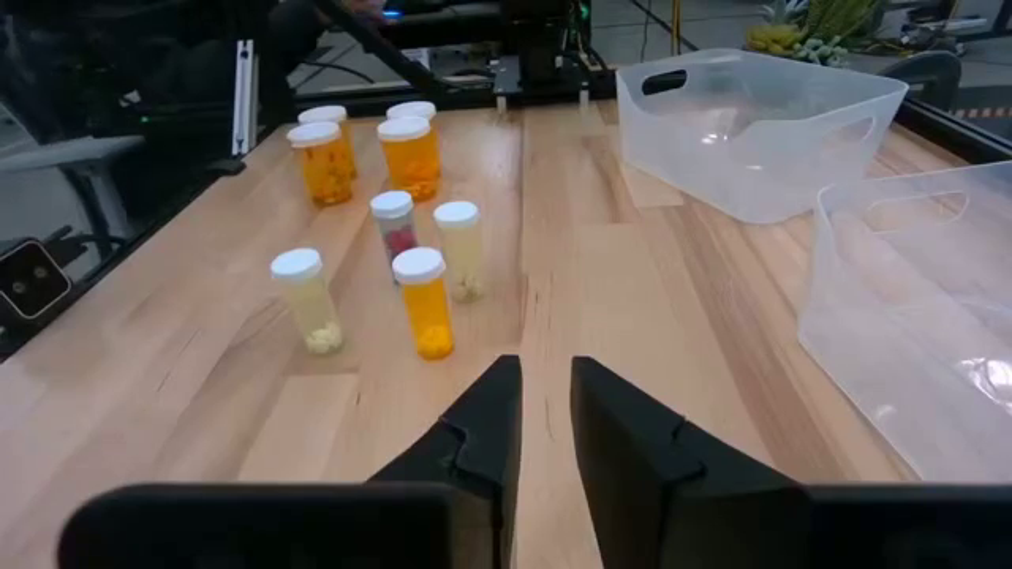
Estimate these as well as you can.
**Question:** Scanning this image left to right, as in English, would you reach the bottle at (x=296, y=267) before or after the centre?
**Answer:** before

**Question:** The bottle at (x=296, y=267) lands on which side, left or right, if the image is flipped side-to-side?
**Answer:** right

